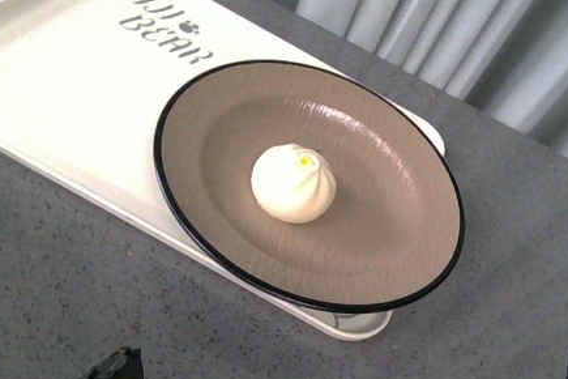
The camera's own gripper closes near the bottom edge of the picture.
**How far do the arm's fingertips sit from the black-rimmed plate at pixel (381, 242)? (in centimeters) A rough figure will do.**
about 27cm

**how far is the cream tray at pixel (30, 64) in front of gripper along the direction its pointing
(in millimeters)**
about 338mm

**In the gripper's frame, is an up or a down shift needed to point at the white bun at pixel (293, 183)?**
down

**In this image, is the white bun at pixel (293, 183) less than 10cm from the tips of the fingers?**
no

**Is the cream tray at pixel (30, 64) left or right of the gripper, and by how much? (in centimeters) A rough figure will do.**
22cm to the left

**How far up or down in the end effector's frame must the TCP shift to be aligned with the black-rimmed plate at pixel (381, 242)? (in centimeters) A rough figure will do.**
11cm down

